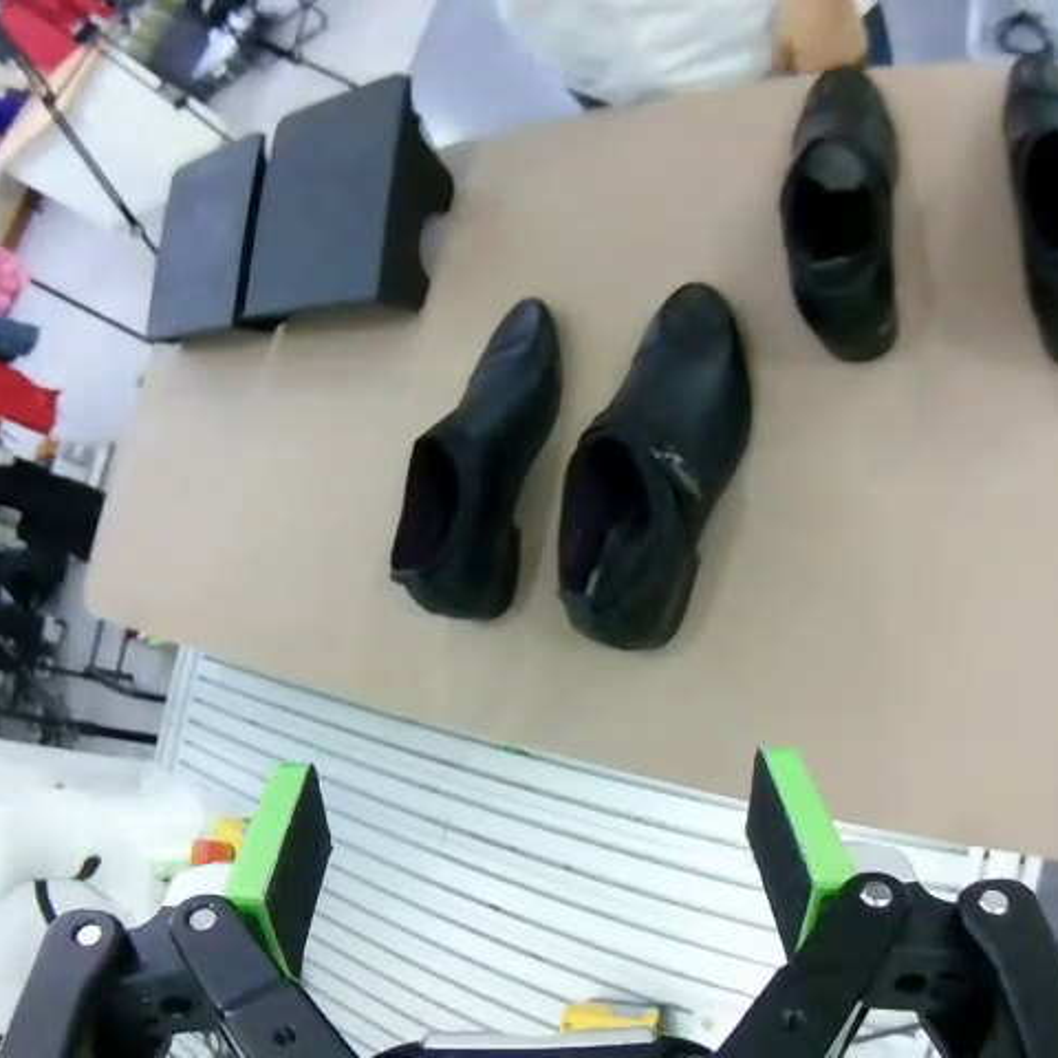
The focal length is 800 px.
> Width across the black loafer near (459,538), please.
A. 8.4 cm
B. 14.9 cm
A. 8.4 cm
> i need the depth for the shoe near (649,472)
A. 26.8 cm
B. 47.8 cm
B. 47.8 cm
> Find the distance between the black loafer near (459,538) and the shoe near (649,472).
A. 14.5 cm
B. 23.6 cm
A. 14.5 cm
